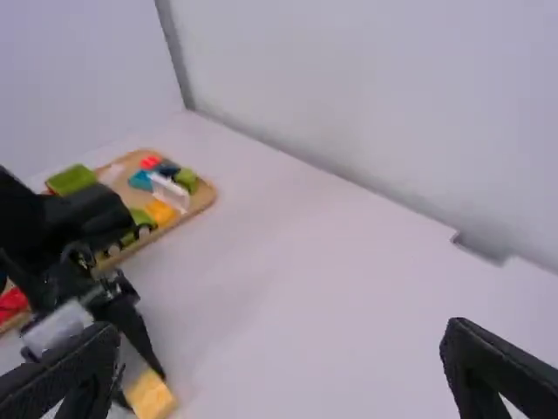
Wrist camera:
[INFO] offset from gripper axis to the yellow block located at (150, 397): 12.3 cm left; 22.1 cm down
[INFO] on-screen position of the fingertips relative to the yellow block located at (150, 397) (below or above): above
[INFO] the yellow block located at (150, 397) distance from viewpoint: 31.7 cm
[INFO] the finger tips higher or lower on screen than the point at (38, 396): higher
